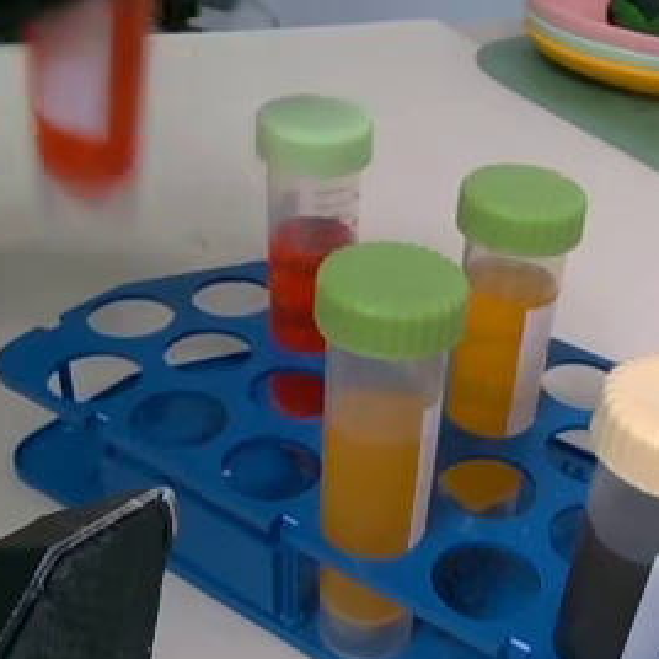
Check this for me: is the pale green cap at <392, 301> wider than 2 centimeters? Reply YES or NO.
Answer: YES
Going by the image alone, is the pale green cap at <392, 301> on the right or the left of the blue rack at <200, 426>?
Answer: Right
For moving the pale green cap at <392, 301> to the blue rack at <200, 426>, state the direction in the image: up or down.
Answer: Down
